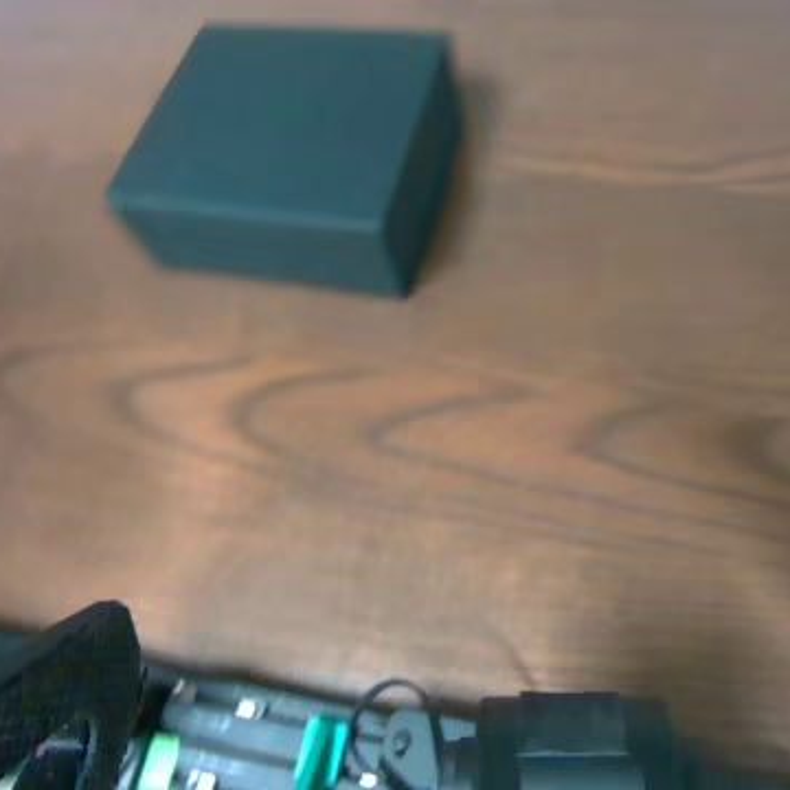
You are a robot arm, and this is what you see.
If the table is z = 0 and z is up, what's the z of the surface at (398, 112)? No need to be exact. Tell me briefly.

It's 0.08 metres up.

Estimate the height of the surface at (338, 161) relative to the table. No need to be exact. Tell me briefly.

Its height is 0.08 metres.

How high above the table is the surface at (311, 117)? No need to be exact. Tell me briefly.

Its height is 0.08 metres.

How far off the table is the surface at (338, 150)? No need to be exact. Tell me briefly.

It's 0.08 metres up.

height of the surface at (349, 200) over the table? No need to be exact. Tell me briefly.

Its height is 0.08 metres.

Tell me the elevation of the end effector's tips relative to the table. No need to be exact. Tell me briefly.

The tips are 0.32 metres up.

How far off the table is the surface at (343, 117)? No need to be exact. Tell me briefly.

It's 0.08 metres up.

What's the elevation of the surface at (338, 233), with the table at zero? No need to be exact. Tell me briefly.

It's 0.07 metres up.

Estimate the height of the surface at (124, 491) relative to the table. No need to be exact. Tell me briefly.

Its height is 0.00 metres.

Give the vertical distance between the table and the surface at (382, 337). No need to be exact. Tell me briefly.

It's 0.00 metres up.

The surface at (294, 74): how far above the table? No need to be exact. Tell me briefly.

Its height is 0.08 metres.

